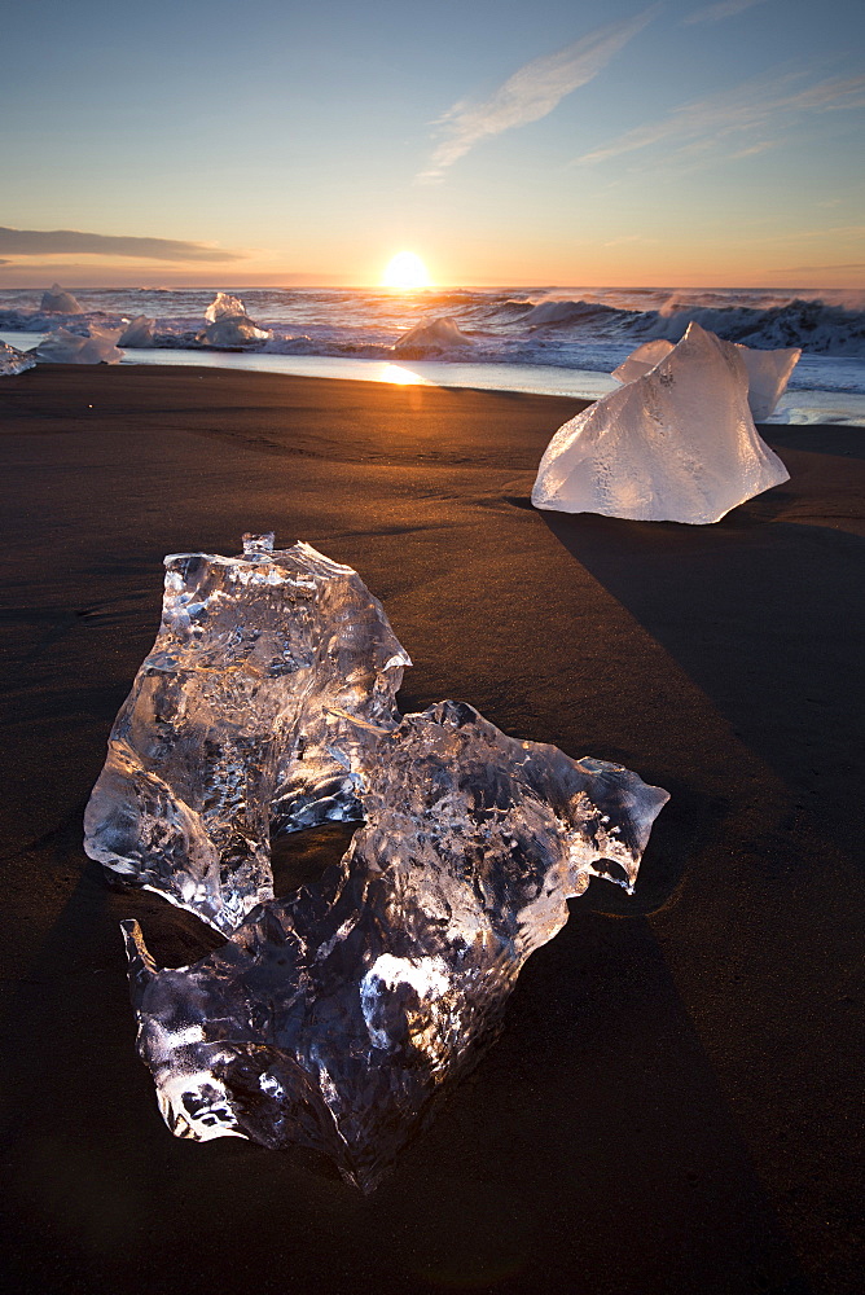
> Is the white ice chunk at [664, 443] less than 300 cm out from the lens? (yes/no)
no
